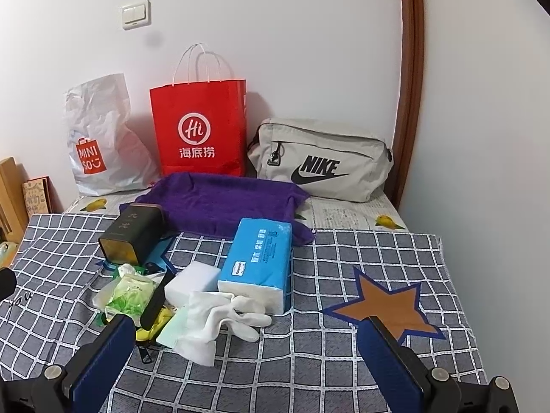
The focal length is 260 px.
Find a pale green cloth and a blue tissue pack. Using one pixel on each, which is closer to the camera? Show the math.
Pale green cloth: at (175, 328), depth ≈ 29.8 cm
Blue tissue pack: at (257, 262), depth ≈ 35.8 cm
Comparison: 29.8 < 35.8
Closer: pale green cloth
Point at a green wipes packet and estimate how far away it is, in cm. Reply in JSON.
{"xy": [128, 298], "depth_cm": 31.6}
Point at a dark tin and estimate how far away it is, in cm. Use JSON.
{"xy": [130, 233], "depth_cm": 41.3}
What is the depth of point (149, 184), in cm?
68.6
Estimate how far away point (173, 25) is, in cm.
53.2
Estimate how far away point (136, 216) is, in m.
0.452
